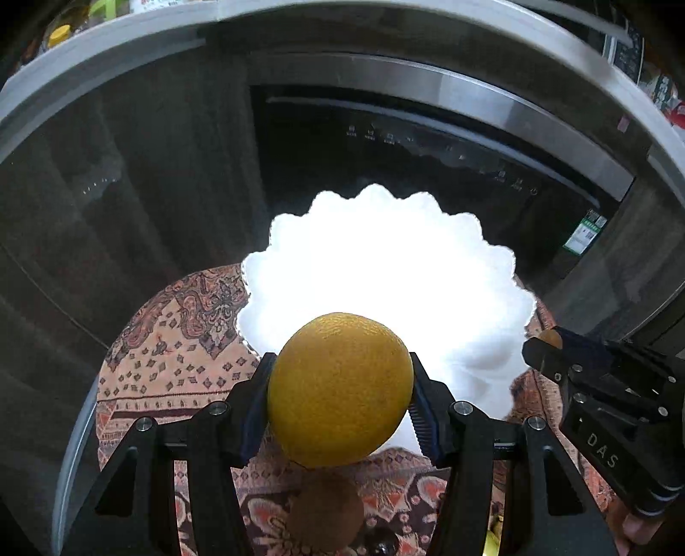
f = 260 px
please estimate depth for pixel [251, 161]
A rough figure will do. 42 cm
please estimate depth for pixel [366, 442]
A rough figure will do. 8 cm
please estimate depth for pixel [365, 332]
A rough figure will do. 9 cm
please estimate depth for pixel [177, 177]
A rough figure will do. 31 cm
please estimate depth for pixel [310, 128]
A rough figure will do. 34 cm
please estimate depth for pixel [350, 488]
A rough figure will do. 18 cm
